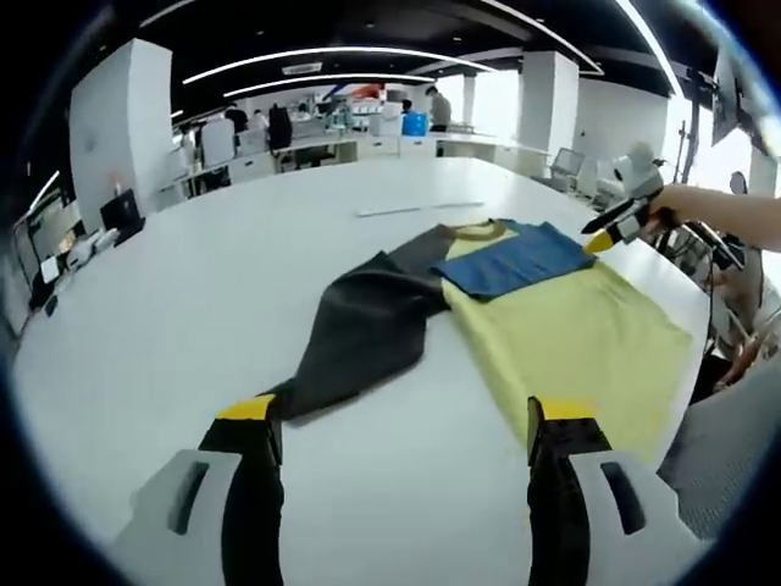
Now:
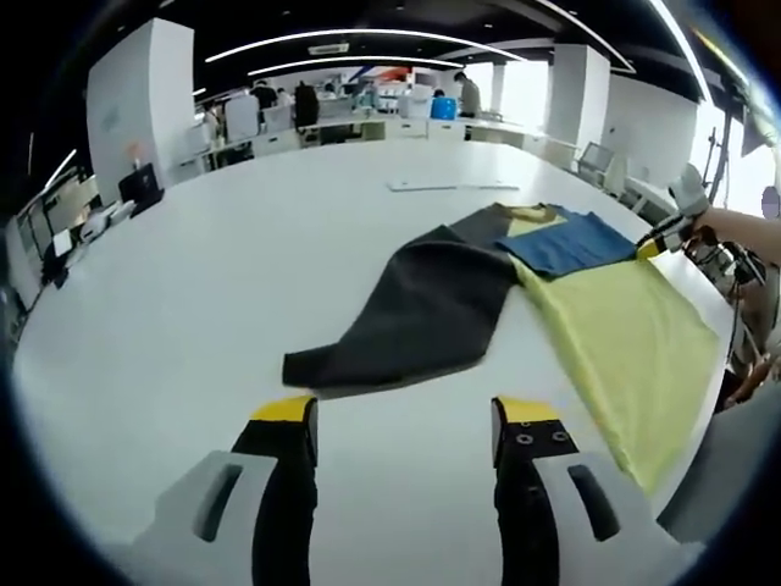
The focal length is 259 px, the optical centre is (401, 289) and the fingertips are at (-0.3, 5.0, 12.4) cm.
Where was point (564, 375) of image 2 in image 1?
[491, 398]
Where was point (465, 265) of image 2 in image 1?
[395, 294]
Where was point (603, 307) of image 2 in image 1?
[545, 320]
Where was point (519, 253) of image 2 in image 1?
[453, 277]
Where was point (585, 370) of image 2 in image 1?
[513, 392]
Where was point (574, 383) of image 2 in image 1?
[500, 407]
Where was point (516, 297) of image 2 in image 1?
[445, 323]
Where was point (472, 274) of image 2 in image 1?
[402, 302]
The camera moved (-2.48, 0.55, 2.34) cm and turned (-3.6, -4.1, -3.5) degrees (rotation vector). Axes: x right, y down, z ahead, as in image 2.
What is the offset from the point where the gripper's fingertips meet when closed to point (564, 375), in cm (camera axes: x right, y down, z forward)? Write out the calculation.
Same point in image 1: (491, 398)
Lens distortion: too large to triangulate
Depth ~ 17.2 cm
Right of the camera ~ 13.2 cm
Down from the camera ~ 7.0 cm
From the fingertips = (right, down, depth) - fingertips = (13.2, 7.0, 17.2) - (-0.3, 5.0, 12.4) = (13.5, 2.0, 4.8) cm
Would closing now pinch that exact spot? no
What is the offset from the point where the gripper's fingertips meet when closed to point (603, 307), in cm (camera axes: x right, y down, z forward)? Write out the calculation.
Same point in image 1: (545, 320)
Lens distortion: too large to triangulate
Depth ~ 22.6 cm
Right of the camera ~ 22.7 cm
Down from the camera ~ 2.0 cm
From the fingertips = (right, down, depth) - fingertips = (22.7, 2.0, 22.6) - (-0.3, 5.0, 12.4) = (23.0, -3.0, 10.2) cm
Would closing now pinch that exact spot? no
